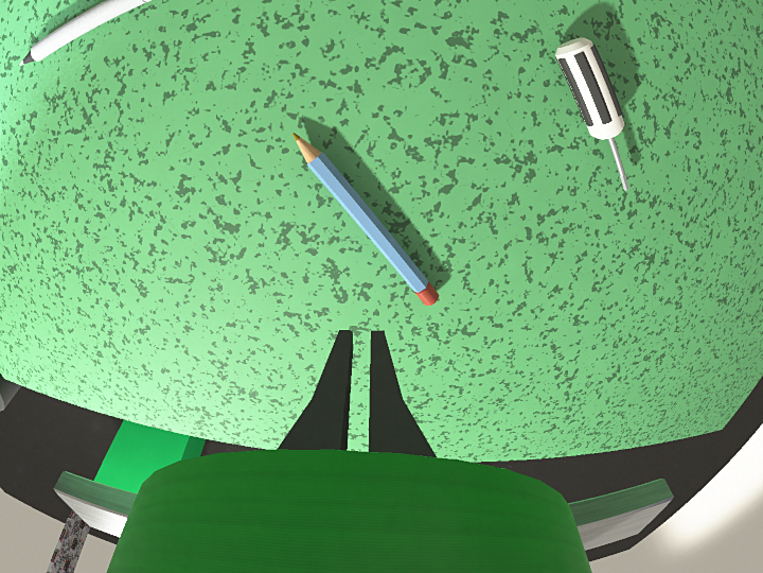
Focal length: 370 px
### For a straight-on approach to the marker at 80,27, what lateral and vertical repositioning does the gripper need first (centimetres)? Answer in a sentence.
Translate 15.7 centimetres to the left and 13.6 centimetres up.

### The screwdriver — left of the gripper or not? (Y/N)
N

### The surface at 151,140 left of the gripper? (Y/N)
Y

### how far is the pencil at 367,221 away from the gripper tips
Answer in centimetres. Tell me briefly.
9.1 centimetres in a straight line.

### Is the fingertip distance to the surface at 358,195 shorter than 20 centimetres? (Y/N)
Y

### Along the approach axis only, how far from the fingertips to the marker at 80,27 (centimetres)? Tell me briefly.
8.2 centimetres ahead.

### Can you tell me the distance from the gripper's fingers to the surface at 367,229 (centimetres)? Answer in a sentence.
The fingertips are 9.1 centimetres from the surface at 367,229.

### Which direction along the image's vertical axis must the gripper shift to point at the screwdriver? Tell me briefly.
In the picture, up.

